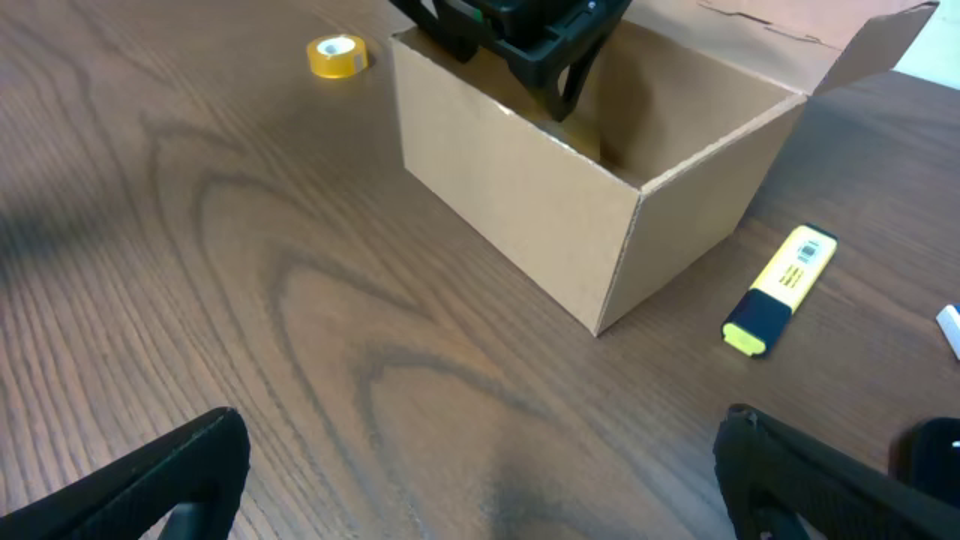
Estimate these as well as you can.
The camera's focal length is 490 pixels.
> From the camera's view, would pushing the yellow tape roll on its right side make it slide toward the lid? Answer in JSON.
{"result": "no"}
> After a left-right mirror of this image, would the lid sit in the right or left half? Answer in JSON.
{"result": "left"}
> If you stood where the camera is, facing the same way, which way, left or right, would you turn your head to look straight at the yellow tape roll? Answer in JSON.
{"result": "left"}
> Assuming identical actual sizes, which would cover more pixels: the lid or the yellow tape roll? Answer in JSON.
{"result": "the lid"}
